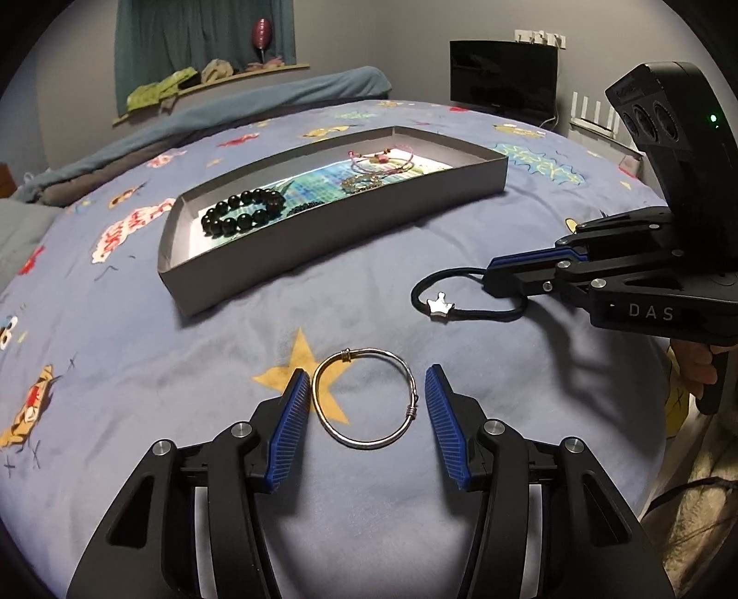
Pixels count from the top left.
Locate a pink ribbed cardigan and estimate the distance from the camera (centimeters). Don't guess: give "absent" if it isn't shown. absent
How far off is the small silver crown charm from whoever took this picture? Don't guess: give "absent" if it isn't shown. Close to 14.0cm.
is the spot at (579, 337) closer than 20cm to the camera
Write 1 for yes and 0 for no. 1
